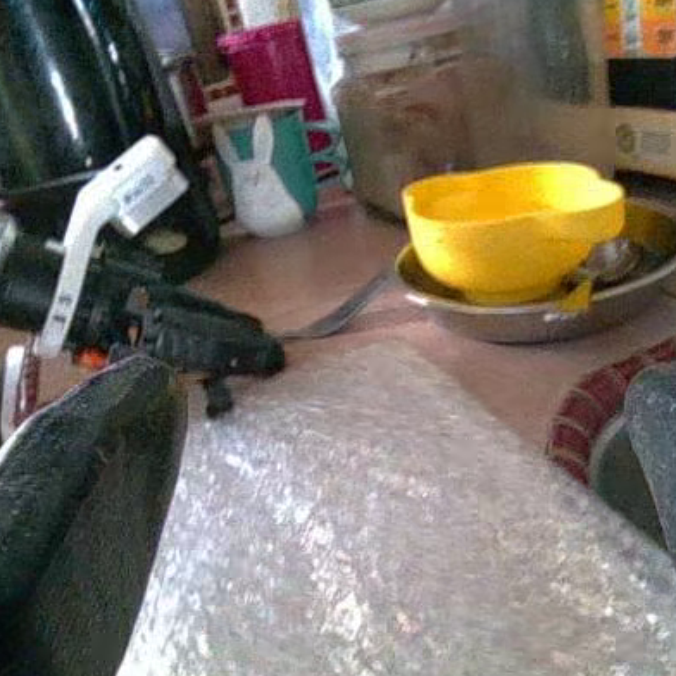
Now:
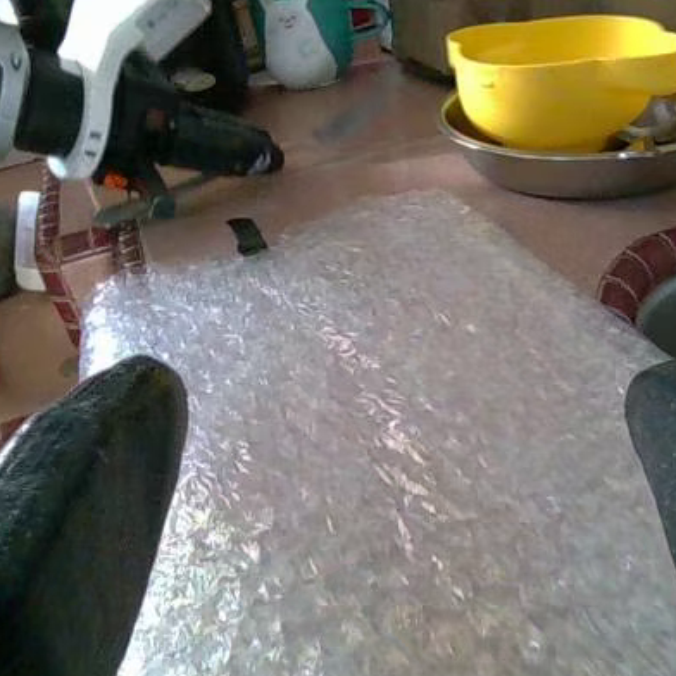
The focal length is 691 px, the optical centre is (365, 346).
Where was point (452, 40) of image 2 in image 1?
[405, 194]
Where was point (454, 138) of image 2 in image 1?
[407, 292]
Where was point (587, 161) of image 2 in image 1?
[532, 312]
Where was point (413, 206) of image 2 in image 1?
[370, 359]
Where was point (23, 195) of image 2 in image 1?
[10, 354]
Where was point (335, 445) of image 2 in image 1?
[289, 630]
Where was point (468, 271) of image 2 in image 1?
[420, 428]
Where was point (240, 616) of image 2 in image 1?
out of view
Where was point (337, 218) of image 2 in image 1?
[298, 376]
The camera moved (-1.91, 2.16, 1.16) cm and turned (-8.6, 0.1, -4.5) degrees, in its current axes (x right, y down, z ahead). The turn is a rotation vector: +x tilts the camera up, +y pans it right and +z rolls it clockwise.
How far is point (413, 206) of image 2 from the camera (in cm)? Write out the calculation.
In image 1: (370, 359)
Lens distortion: small
With the camera's turn undone = (370, 359) rotated by (8.6, -0.1, 4.5) degrees = (372, 255)
Shift in y = 255 - 206 = 49 px
Pixels from centre = 255 - 346 = -91 px
Depth = (focal length * move down - pixels from centre * move ahead) / shift = (691 * 2.16 - (-91) * 1.16) / 49 = (1492.56 - (-105.56)) / 49 = 1598.12 / 49 = 32.6 cm
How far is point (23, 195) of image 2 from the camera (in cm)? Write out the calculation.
In image 1: (10, 354)
Lens distortion: small
With the camera's turn undone = (10, 354) rotated by (8.6, -0.1, 4.5) degrees = (9, 221)
Shift in y = 221 - 195 = 26 px
Pixels from centre = 221 - 346 = -125 px
Depth = (focal length * move down - pixels from centre * move ahead) / shift = (691 * 2.16 - (-125) * 1.16) / 26 = (1492.56 - (-145)) / 26 = 1637.56 / 26 = 63.0 cm
